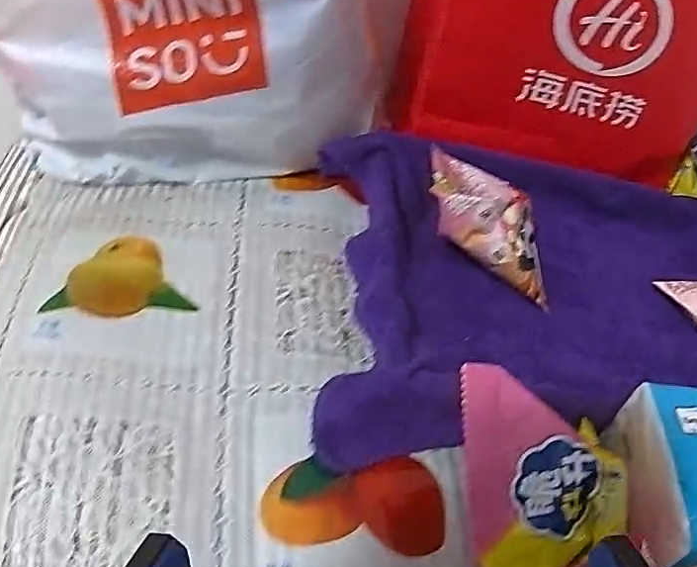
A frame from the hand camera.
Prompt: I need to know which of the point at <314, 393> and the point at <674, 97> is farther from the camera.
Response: The point at <674, 97>.

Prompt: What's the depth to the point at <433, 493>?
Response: 26.3cm.

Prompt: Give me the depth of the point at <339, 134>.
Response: 40.0cm.

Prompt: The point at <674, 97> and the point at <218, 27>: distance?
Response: 31.7cm.

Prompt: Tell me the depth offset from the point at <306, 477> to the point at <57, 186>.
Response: 12.0cm.

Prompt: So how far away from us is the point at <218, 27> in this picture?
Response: 31.9cm.

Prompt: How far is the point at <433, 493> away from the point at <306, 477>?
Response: 5.9cm.

